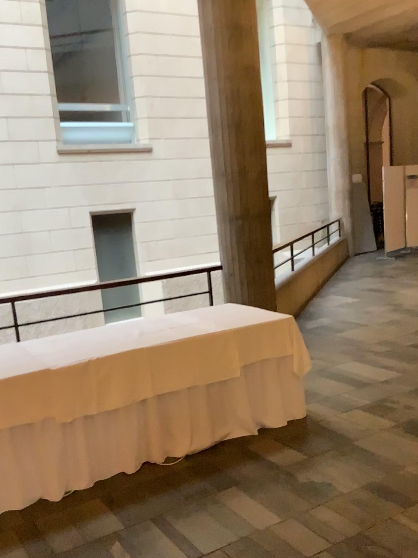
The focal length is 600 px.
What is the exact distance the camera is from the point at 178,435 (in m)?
3.71

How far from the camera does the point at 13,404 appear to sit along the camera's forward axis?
3174mm

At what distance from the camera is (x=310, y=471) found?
332 cm

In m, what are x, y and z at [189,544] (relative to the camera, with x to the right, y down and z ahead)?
(-0.09, 1.23, 2.72)

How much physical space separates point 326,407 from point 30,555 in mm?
2269

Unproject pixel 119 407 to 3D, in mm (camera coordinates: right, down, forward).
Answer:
(-524, 756, 3501)

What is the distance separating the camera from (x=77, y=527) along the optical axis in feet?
9.75

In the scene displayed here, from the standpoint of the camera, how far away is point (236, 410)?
3.91 metres

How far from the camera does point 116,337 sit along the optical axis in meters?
3.80

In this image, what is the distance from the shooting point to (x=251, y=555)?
2589 millimetres

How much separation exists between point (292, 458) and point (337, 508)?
2.10ft

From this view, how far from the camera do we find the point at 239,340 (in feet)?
12.8

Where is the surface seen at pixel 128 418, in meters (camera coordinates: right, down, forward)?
(-0.48, 0.83, 3.54)

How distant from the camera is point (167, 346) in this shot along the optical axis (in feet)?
12.0
